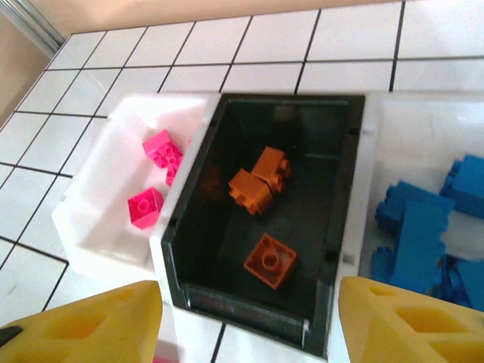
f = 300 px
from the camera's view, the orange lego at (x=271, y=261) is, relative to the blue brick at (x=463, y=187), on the left.
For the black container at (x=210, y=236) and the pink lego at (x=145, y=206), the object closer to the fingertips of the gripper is the black container.
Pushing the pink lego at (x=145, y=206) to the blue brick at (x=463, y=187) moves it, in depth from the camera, closer
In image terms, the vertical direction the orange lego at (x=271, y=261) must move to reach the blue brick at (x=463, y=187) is up.
